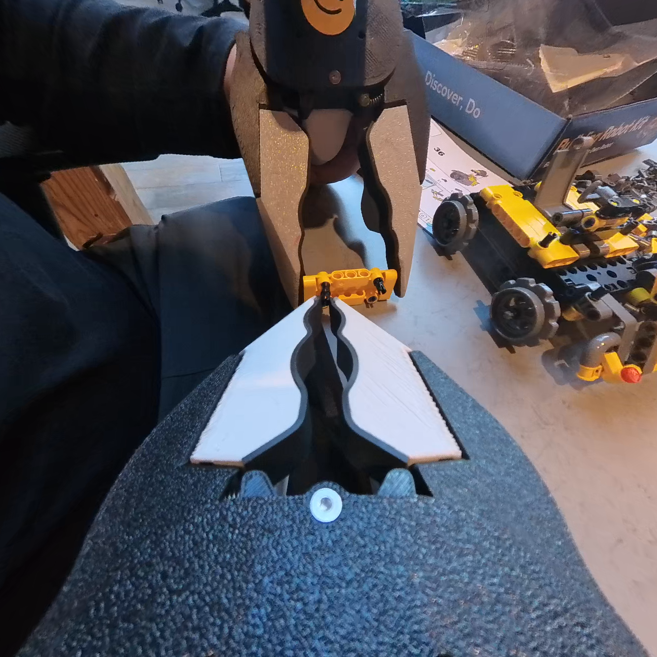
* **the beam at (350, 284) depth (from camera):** 0.16 metres
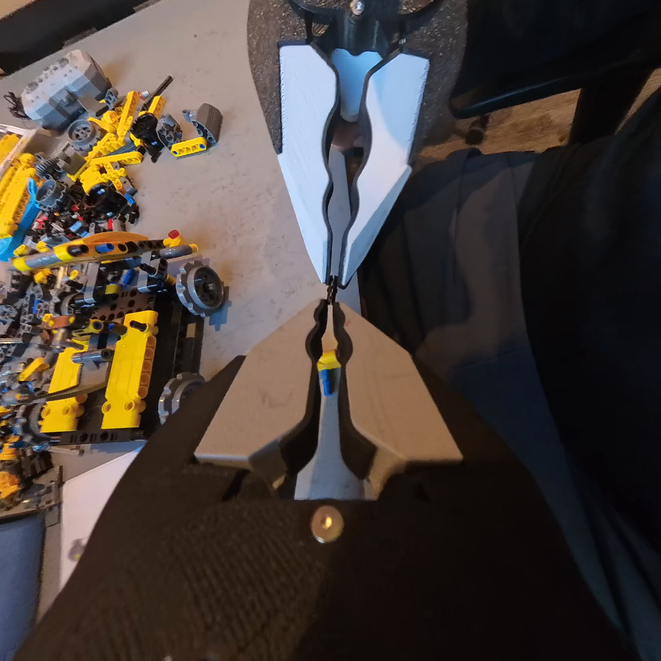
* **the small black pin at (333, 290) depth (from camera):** 0.15 metres
